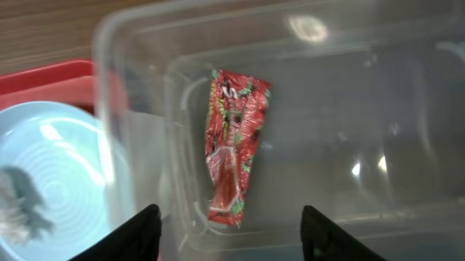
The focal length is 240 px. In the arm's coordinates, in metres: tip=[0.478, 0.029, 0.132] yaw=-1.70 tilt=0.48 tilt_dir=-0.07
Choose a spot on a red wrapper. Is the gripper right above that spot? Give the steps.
Red wrapper: at (240, 93)
Going straight down, the gripper lands at: (234, 176)
Gap right in the image ≈ 0.005 m
Gap up in the image ≈ 0.071 m
Image right, in the arm's axes = (cos(yaw), sin(yaw)) = (cos(-1.70), sin(-1.70)) = (-0.129, -0.992)
Image up, in the arm's axes = (-sin(yaw), cos(yaw)) = (0.992, -0.129)
Move = gap right × image right + gap up × image up = 0.005 × (-0.129, -0.992) + 0.071 × (0.992, -0.129) = (0.070, -0.014) m
Target = tip + move = (0.478, 0.029) + (0.070, -0.014) = (0.548, 0.015) m
Distance to move = √(0.070² + (-0.014)²) = 0.071 m
Lined up (within 0.02 m)? 0.071 ≥ 0.02, so no
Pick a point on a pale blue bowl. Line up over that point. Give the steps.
Pale blue bowl: at (49, 130)
Going straight down, the gripper lands at: (234, 176)
Gap right in the image ≈ -0.186 m
Gap up in the image ≈ 0.039 m
Image right, in the arm's axes = (cos(yaw), sin(yaw)) = (cos(-1.70), sin(-1.70)) = (-0.129, -0.992)
Image up, in the arm's axes = (-sin(yaw), cos(yaw)) = (0.992, -0.129)
Move = gap right × image right + gap up × image up = -0.186 × (-0.129, -0.992) + 0.039 × (0.992, -0.129) = (0.063, 0.179) m
Target = tip + move = (0.478, 0.029) + (0.063, 0.179) = (0.541, 0.208) m
Distance to move = √(0.063² + 0.179²) = 0.190 m
Lined up to begin with (within 0.02 m)? 0.190 ≥ 0.02, so no
